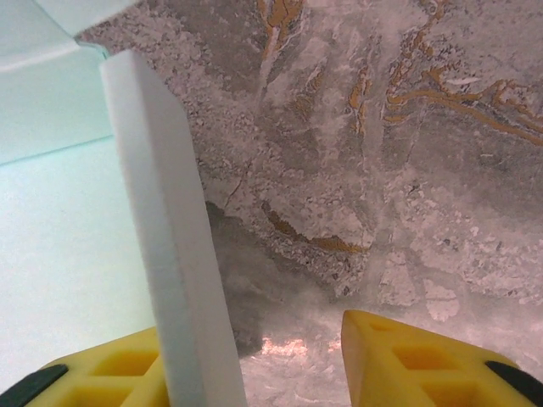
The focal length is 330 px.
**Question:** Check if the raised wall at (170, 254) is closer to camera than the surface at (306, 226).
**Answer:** yes

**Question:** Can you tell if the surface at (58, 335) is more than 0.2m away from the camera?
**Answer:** no

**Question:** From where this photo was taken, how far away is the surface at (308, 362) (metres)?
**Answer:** From where the picture was taken, the surface at (308, 362) is about 0.120m away.

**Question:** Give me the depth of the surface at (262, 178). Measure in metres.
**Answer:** The surface at (262, 178) sits 0.112m from the camera.

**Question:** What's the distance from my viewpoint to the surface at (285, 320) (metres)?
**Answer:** The range from the camera to the surface at (285, 320) is 0.118m.

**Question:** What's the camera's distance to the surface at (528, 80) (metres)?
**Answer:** In camera coordinates, the surface at (528, 80) has a depth of 0.108m.

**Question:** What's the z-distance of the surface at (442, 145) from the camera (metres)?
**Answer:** The z-distance from the camera to the surface at (442, 145) is 0.111m.

